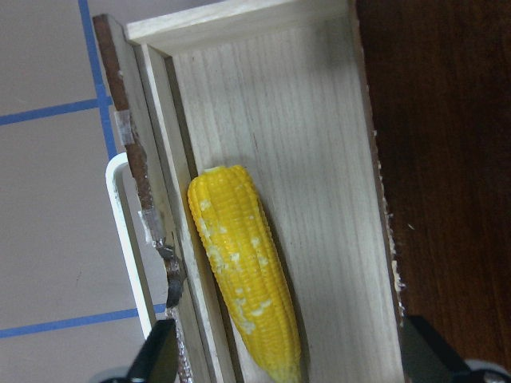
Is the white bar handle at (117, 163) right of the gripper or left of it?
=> left
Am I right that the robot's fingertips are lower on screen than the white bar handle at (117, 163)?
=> yes
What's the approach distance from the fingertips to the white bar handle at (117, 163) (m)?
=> 0.112 m
